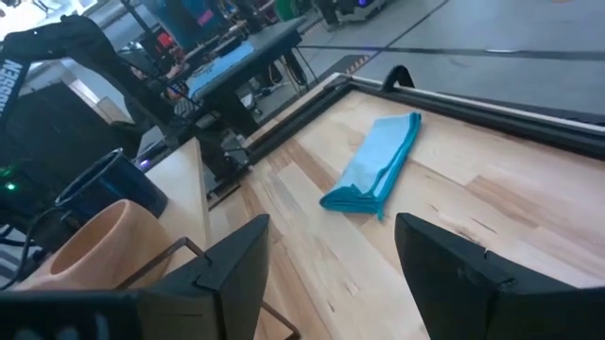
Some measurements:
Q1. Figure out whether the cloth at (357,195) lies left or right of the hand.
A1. Right, as far as I can tell.

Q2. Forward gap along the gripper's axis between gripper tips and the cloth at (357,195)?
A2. 29.1 centimeters in the pointing direction.

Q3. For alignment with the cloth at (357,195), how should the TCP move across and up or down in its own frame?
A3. It's 6.4 centimeters to the right and 12.3 centimeters down.

